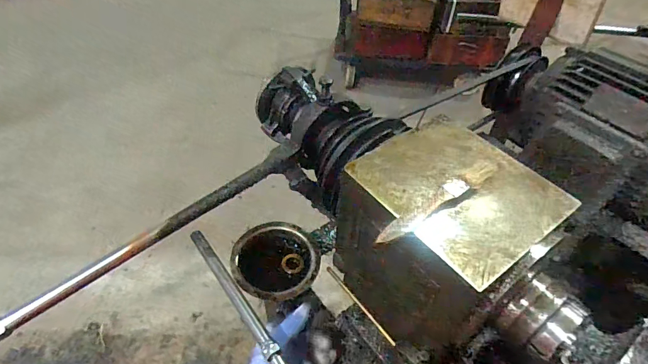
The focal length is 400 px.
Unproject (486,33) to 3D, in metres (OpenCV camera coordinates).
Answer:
(0.723, -0.665, 1.778)

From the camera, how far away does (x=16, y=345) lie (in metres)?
1.12

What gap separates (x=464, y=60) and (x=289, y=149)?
163.7cm

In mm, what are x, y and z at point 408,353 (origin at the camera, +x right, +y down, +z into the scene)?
(94, 192, 447)

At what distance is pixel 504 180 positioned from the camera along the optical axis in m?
0.39

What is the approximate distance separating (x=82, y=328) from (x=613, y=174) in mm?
1442

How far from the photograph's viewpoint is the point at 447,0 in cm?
189.9

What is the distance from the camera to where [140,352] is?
4.062 feet

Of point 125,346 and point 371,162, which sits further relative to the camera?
point 125,346

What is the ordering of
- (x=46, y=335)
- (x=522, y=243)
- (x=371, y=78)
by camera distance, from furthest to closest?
(x=371, y=78) > (x=46, y=335) > (x=522, y=243)

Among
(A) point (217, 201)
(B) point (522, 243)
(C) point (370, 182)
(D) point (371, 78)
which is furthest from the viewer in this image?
(D) point (371, 78)

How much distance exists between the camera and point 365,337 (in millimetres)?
582

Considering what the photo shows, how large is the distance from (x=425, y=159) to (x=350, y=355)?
0.33 m

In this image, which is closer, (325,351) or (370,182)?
(370,182)

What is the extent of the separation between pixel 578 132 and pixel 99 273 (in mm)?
607

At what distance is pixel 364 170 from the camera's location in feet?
1.31

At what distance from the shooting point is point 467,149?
42.7cm

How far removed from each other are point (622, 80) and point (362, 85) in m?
1.78

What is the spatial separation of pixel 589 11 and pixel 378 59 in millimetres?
1486

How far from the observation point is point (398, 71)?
6.980 feet

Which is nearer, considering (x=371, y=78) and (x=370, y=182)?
(x=370, y=182)

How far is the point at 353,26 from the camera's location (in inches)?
85.75

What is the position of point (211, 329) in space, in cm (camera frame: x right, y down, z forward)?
(-37.7, 49.5, 132.2)
